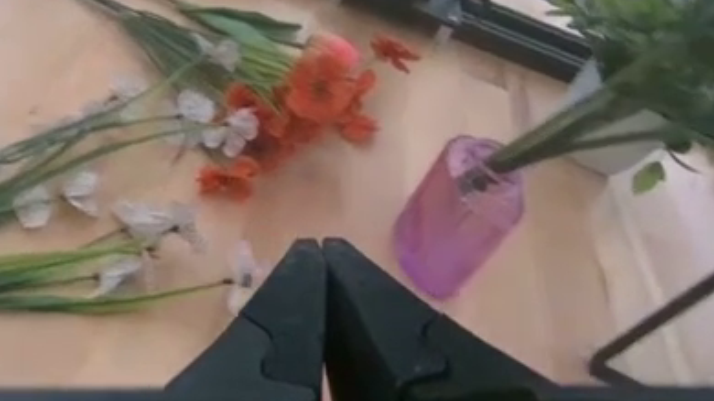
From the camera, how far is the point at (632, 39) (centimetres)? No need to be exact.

That's 43 centimetres.

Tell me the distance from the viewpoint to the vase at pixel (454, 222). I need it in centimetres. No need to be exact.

Roughly 31 centimetres.

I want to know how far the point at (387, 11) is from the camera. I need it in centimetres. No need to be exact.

57 centimetres from the camera.

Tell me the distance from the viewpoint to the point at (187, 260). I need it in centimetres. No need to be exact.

The point at (187, 260) sits about 30 centimetres away.

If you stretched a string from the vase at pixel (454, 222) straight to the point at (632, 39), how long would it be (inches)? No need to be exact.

~9 inches

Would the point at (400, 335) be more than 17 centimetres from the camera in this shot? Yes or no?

no

